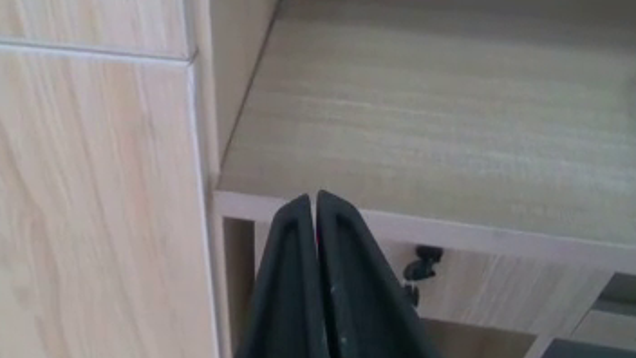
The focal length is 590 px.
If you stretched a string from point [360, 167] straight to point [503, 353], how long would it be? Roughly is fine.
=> Approx. 0.29 m
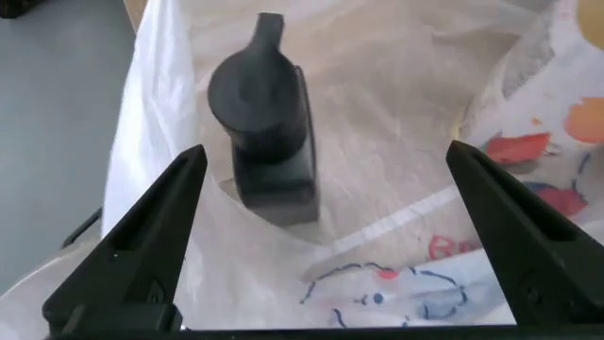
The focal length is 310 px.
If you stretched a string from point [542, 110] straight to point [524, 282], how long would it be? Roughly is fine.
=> Approx. 0.12 m
